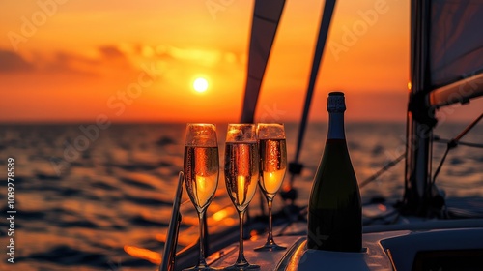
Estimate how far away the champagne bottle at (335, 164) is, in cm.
138.9
